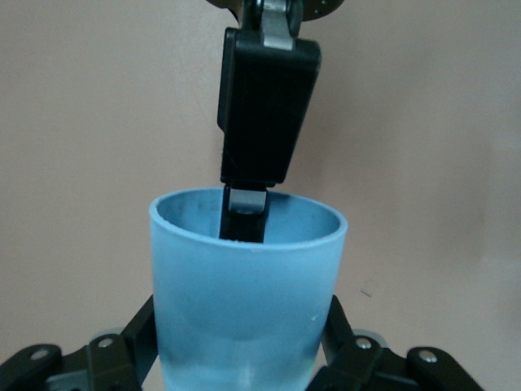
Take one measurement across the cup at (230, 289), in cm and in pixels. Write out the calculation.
Real span ≈ 6.5 cm
Edges: (154, 289), (333, 289)
Span in pixels = 333 - 154 = 179 px
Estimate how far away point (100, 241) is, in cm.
43.5
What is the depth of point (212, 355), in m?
0.105
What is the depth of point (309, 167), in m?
0.444
